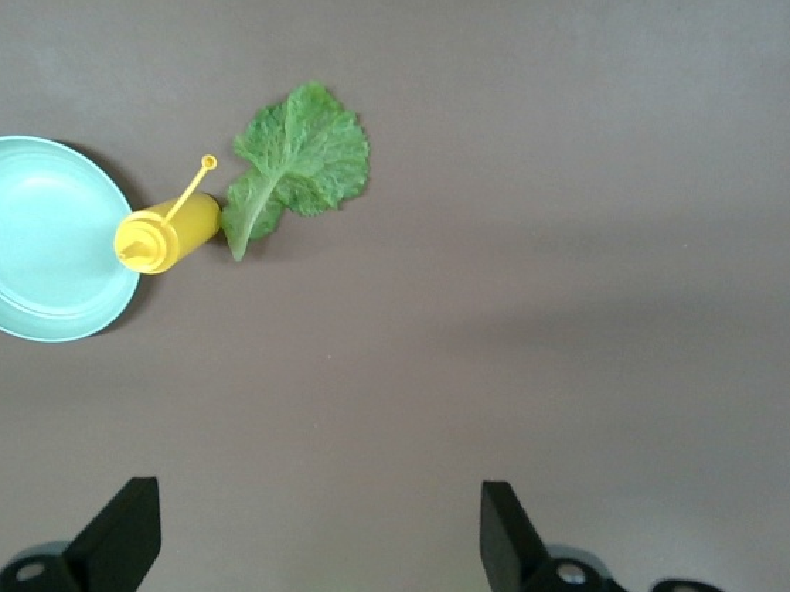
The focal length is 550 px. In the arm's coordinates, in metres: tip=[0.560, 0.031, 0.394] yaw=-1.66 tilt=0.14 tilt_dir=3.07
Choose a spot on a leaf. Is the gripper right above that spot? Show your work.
Leaf: pixel (295, 166)
Where the gripper would land: (345, 253)
Gap right in the picture: about -0.044 m
Gap up in the picture: about 0.086 m
Picture right, in the arm's axes = (cos(yaw), sin(yaw)) = (cos(-1.66), sin(-1.66)) = (-0.089, -0.996)
Picture up, in the arm's axes = (-sin(yaw), cos(yaw)) = (0.996, -0.089)
Move = gap right * picture right + gap up * picture up = -0.044 * (-0.089, -0.996) + 0.086 * (0.996, -0.089) = (0.090, 0.036) m
Target = tip + move = (0.560, 0.031) + (0.090, 0.036) = (0.650, 0.067) m
Distance to move = sqrt(0.090^2 + 0.036^2) = 0.097 m
Lined up (within 0.02 m)? 0.097 >= 0.02, so no
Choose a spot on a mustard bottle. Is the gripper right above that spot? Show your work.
Mustard bottle: pixel (167, 232)
Where the gripper would land: (345, 253)
Gap right in the picture: about -0.128 m
Gap up in the picture: about 0.043 m
Picture right, in the arm's axes = (cos(yaw), sin(yaw)) = (cos(-1.66), sin(-1.66)) = (-0.089, -0.996)
Picture up, in the arm's axes = (-sin(yaw), cos(yaw)) = (0.996, -0.089)
Move = gap right * picture right + gap up * picture up = -0.128 * (-0.089, -0.996) + 0.043 * (0.996, -0.089) = (0.054, 0.124) m
Target = tip + move = (0.560, 0.031) + (0.054, 0.124) = (0.614, 0.155) m
Distance to move = sqrt(0.054^2 + 0.124^2) = 0.135 m
Lined up (within 0.02 m)? 0.135 >= 0.02, so no
